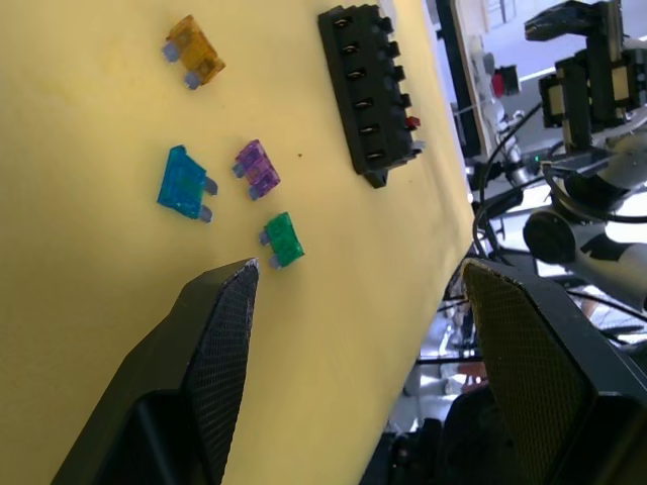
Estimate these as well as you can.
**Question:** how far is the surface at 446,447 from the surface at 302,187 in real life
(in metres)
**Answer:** Straight line: 0.237 metres.

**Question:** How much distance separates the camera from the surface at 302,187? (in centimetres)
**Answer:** Looks like 17.9 centimetres.

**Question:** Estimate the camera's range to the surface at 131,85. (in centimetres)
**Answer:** Somewhere near 10.9 centimetres.

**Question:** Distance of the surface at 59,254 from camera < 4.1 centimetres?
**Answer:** No.

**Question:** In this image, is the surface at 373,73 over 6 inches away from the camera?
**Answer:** Yes.

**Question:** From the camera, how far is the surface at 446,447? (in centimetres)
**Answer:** 29.4 centimetres from the camera.

